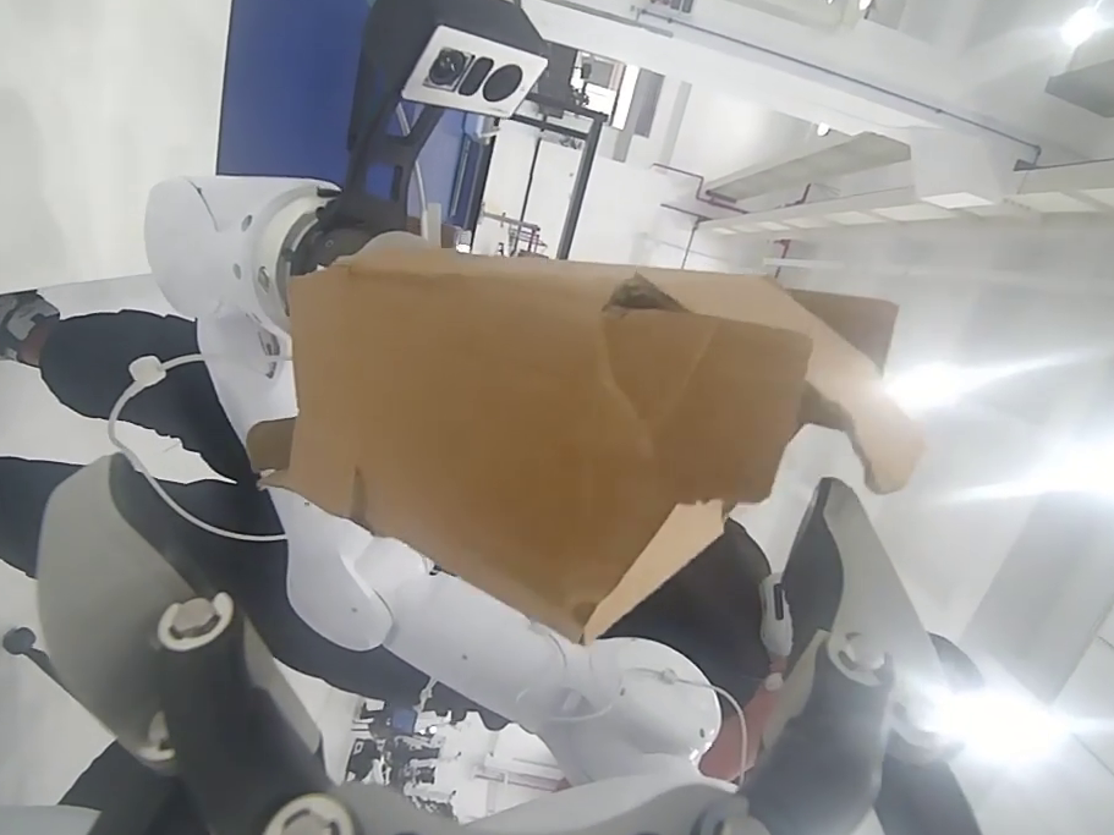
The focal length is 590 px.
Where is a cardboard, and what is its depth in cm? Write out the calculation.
Position in the image: (555, 429)
Edges: (564, 633), (603, 265)
Span in pixels = sqrt((603 - 564)^2 + (633 - 265)^2) = 370 px
True span ≈ 7.8 cm
Depth = focal length * true span / span in pixels = 590 * 7.8 / 370 = 12.4 cm
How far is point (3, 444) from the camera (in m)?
1.142
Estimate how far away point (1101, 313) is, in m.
4.691
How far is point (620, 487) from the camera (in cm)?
11.2
